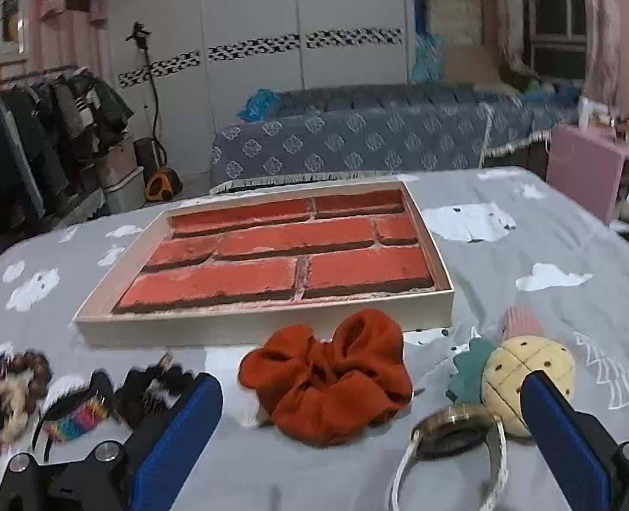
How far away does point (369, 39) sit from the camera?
2.998 metres

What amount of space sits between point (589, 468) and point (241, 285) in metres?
0.322

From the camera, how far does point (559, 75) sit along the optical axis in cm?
230.3

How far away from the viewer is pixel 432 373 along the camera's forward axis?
0.717 feet

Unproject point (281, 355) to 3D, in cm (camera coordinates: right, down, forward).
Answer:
(-2.0, 5.7, 20.4)

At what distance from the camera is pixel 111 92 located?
7.125 ft

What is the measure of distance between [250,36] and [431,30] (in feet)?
5.756

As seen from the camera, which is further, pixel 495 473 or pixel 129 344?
pixel 129 344

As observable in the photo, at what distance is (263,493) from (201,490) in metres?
0.037

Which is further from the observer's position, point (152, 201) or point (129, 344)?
point (152, 201)

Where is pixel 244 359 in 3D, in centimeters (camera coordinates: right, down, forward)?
(-4.1, 5.9, 20.0)

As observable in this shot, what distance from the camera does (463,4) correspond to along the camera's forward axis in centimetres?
282.9

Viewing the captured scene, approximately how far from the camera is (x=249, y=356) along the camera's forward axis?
0.657ft

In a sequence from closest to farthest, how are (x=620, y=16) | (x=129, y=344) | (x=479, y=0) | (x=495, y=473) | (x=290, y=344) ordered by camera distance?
(x=495, y=473) → (x=290, y=344) → (x=129, y=344) → (x=620, y=16) → (x=479, y=0)

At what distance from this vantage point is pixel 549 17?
7.293 ft

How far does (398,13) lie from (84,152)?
114.97 inches

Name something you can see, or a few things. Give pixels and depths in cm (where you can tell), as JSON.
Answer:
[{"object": "pink dresser", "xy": [603, 177], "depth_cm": 120.0}, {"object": "brick-lined tray", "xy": [263, 326]}, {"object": "orange scrunchie", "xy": [328, 383], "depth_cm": 19.9}, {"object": "pineapple toy", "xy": [511, 376], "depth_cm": 16.4}, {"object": "white-strapped watch", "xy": [450, 465], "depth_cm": 15.9}]

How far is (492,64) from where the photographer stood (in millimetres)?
2985
